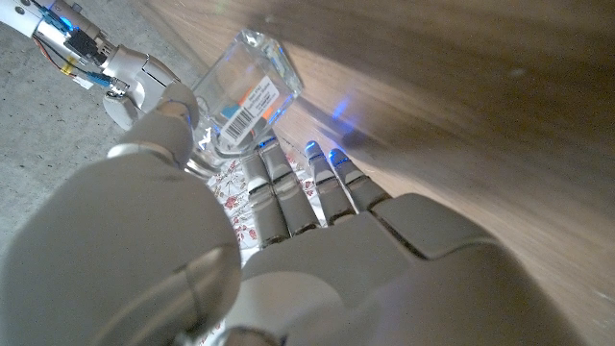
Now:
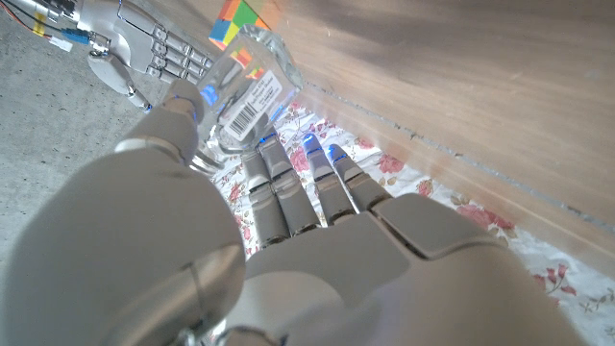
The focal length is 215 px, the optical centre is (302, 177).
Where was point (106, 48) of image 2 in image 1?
[123, 91]
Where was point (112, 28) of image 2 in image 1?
[134, 77]
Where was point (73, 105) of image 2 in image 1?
[73, 118]
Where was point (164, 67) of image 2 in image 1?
hidden
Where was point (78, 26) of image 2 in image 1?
[103, 71]
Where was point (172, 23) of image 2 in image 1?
[189, 67]
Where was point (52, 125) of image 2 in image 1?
[45, 133]
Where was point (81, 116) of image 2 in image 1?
[77, 130]
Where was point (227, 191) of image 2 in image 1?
hidden
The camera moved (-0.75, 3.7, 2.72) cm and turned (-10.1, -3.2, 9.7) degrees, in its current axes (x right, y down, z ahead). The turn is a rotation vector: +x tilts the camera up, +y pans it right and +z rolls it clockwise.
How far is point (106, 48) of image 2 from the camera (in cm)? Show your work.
In image 1: (123, 91)
Lens distortion: small, but non-square pixels can throw off triangulation
Depth ≈ 33.6 cm
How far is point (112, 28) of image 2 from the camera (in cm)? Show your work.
In image 1: (134, 77)
Lens distortion: small, but non-square pixels can throw off triangulation
Depth ≈ 32.9 cm
